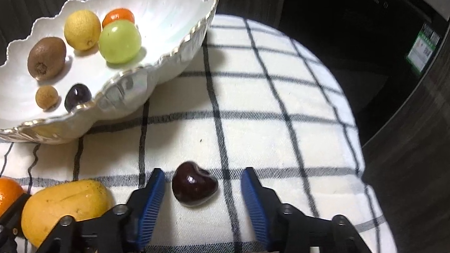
Which direction, right or left, would a robot push the small longan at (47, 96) to get it to the dark red cherry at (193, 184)? right
Toward the mango in the image: is the small longan moved up or down? down
Is the gripper opening of 0.04 meters wide enough to fit around the dark red cherry? Return a boolean. True
Horizontally, relative to the mango, is the dark red cherry left or right in the picture? right
Considering only the image's vertical axis, to reach the small longan, which way does the dark red cherry need to move? up
